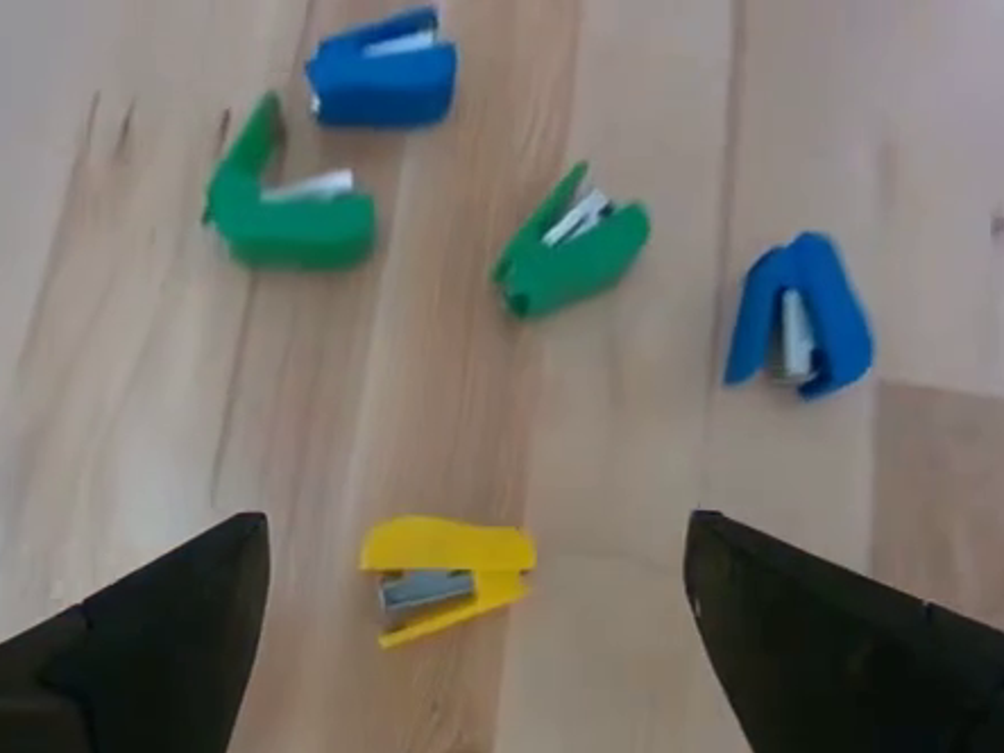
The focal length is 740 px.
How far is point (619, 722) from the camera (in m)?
0.171
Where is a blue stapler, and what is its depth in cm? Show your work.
Position in the image: (801, 314)
Endpoints: (795, 385), (822, 237)
Size in the image = √((822 − 795)² + (385 − 237)²) = 150 px
Actual size ≈ 3.7 cm
Depth = focal length × actual size ÷ size in the image = 740 × 3.7 ÷ 150 = 18.3 cm
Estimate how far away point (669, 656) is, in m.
0.174
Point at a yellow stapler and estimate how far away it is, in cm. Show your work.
Position in the image: (447, 563)
Endpoints: (378, 588), (529, 537)
Size in the image = √((529 − 378)² + (588 − 537)²) = 159 px
Actual size ≈ 3.6 cm
Depth = focal length × actual size ÷ size in the image = 740 × 3.6 ÷ 159 = 16.8 cm
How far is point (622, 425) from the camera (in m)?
0.186
